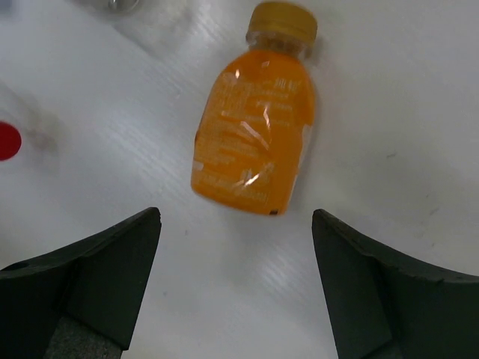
What's the spacing between the jaw tips and the red cap? Measure in millimetres.
200mm

Euclidean distance, fingertips → the orange bottle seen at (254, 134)? Measure in millimetres.
43mm

